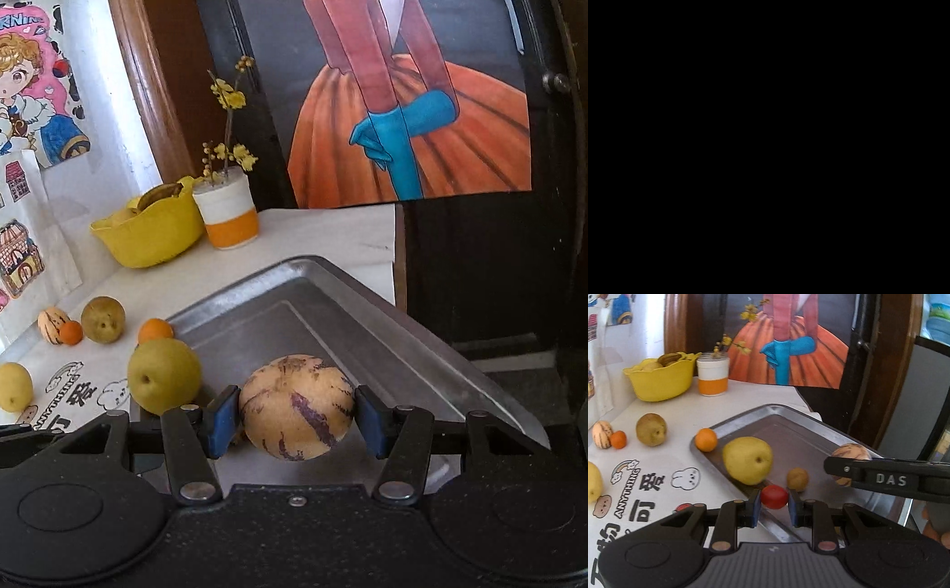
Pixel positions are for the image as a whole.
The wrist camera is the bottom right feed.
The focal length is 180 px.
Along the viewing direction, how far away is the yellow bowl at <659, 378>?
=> 0.337 m
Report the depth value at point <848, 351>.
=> 0.778 m
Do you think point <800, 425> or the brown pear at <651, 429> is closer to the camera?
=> the brown pear at <651, 429>
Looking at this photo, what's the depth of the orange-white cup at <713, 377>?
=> 0.406 m
